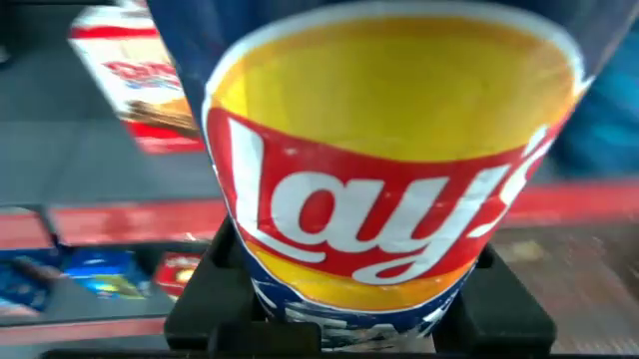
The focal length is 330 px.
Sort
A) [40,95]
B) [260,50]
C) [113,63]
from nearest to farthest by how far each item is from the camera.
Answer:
[260,50] → [113,63] → [40,95]

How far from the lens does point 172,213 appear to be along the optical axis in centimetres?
33.6

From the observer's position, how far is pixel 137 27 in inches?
10.92

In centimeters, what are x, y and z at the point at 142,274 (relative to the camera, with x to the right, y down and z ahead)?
(-32.4, 17.3, 59.6)

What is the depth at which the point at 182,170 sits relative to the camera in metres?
0.35

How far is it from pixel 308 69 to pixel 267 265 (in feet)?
0.14

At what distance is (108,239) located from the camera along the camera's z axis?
1.161 ft

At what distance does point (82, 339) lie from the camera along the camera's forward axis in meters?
0.63

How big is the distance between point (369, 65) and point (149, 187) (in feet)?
1.16

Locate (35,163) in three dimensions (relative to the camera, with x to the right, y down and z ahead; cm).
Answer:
(-31.1, -1.9, 35.6)

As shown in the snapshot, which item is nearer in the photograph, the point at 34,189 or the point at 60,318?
the point at 34,189

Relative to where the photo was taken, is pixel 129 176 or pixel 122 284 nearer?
pixel 129 176

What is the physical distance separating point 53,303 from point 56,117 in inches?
18.19

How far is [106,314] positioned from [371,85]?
0.77m

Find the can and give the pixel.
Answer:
(388, 171)

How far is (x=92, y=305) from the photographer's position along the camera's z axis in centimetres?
63.5

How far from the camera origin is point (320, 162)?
4.8cm

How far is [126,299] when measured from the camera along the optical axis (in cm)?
63.3
